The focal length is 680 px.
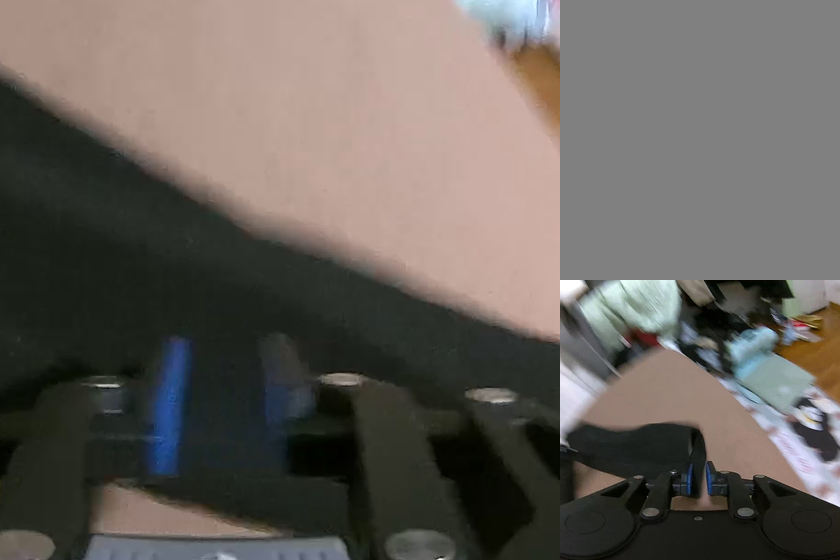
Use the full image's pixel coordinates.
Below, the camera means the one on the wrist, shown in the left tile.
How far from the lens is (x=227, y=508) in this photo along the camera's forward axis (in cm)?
19.5

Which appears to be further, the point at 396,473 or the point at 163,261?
the point at 163,261

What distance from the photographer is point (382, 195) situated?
285 millimetres

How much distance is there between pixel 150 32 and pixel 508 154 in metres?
0.189

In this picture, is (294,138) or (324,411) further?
(294,138)

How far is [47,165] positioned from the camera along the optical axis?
22.3cm

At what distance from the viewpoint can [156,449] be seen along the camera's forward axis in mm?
98

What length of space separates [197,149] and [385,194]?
82 millimetres

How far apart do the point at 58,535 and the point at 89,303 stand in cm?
15.1

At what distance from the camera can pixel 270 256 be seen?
24.1 cm

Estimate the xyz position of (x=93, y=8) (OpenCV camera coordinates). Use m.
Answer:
(-0.080, -0.118, 0.274)

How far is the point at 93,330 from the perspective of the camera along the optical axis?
0.677ft

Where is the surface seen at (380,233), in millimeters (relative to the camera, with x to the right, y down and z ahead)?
(41, -18, 274)

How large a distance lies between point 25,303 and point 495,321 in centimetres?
17.6

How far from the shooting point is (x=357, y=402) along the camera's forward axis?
10.1 cm

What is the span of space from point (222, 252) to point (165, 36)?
11.2 centimetres

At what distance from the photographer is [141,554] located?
64 millimetres

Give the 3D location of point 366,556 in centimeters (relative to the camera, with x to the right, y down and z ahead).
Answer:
(0.9, 2.9, 6.6)

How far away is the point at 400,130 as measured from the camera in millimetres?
311

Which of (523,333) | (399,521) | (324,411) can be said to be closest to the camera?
(399,521)

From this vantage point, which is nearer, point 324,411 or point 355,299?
point 324,411

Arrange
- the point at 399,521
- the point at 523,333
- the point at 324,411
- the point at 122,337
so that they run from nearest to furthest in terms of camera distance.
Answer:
the point at 399,521, the point at 324,411, the point at 122,337, the point at 523,333

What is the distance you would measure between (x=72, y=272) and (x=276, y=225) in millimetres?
80
